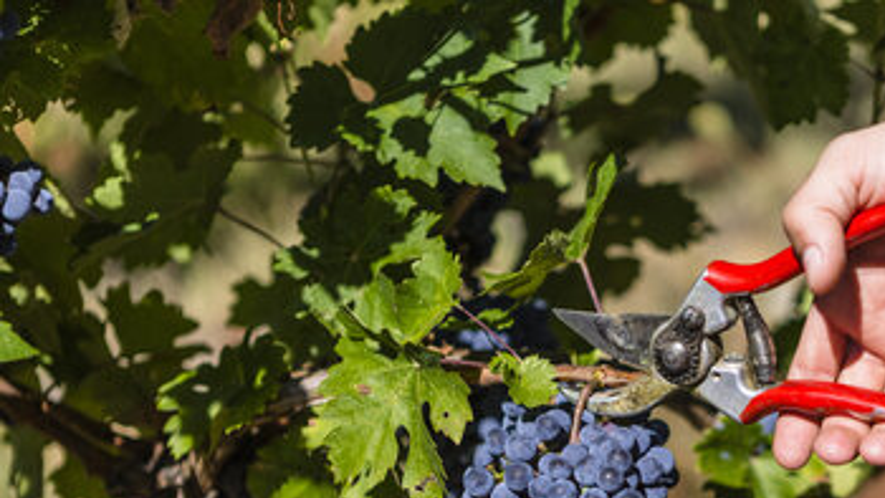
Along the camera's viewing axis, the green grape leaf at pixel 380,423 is 87 cm out.
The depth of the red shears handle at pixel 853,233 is 87 cm.
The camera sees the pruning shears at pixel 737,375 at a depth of 91 cm.
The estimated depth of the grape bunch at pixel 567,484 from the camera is 85 cm.
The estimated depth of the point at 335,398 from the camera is 88 cm.
